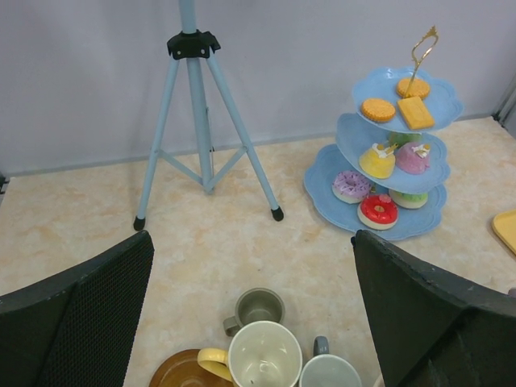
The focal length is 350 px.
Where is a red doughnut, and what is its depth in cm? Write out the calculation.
Location: (376, 211)
Endpoints: (358, 212), (397, 212)
Size in the image = 397 - 358 = 39 px
Physical size ~ 6.7 cm
Depth = focal length * physical size / size in the image = 350 * 6.7 / 39 = 60.1 cm
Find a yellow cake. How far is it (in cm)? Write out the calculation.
Location: (376, 160)
Endpoints: (359, 160), (394, 161)
Size in the image = sqrt((394 - 359)**2 + (161 - 160)**2) = 35 px
Physical size ~ 5.2 cm
Depth = focal length * physical size / size in the image = 350 * 5.2 / 35 = 52.0 cm
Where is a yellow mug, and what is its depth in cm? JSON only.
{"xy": [260, 362], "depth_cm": 46.6}
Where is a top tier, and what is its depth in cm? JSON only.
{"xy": [376, 86], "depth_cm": 54.1}
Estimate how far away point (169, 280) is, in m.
0.550
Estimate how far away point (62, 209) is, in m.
0.650
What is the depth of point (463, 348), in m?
0.072
